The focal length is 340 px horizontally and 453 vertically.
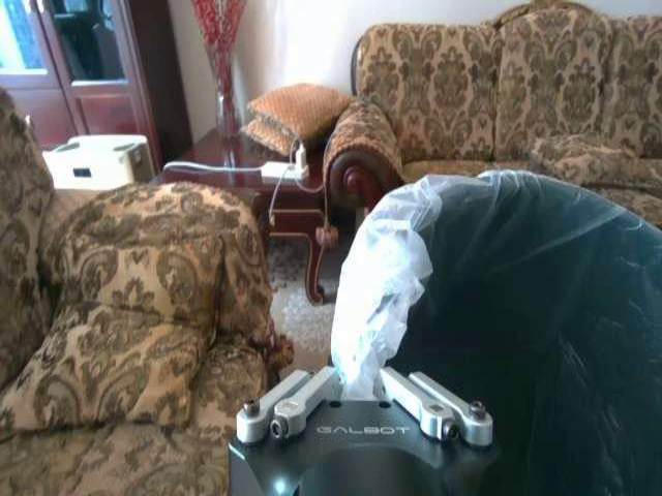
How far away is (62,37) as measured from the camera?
68.45 inches

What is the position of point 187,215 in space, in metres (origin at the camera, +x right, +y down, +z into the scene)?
(-0.408, -0.073, 0.929)

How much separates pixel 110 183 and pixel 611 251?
1832 mm

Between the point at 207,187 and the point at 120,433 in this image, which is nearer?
the point at 120,433

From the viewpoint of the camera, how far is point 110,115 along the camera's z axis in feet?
6.043

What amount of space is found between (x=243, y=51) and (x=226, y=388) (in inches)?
69.97

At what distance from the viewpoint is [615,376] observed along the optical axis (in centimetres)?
22.2

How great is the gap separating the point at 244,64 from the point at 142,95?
2.030 ft

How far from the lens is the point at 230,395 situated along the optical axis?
0.772 metres

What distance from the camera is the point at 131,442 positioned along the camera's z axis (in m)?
0.673

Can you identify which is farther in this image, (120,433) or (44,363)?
(44,363)

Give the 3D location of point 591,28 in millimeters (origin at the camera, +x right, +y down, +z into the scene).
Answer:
(1291, -838, 1673)

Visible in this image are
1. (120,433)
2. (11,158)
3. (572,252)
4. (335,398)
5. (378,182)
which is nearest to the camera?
(335,398)

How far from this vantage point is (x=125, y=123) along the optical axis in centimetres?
185.5

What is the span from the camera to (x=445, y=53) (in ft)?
5.710

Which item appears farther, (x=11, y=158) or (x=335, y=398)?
(x=11, y=158)

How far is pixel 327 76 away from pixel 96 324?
5.563ft

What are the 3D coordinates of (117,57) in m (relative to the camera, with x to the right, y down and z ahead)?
(-1.159, -0.773, 1.777)

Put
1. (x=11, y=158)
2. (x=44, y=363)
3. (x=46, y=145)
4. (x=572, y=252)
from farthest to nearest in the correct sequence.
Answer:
1. (x=46, y=145)
2. (x=11, y=158)
3. (x=44, y=363)
4. (x=572, y=252)

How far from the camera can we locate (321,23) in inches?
78.57

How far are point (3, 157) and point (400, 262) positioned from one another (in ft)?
3.721

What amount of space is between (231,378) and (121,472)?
0.248m

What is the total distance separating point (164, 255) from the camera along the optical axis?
2.832 feet
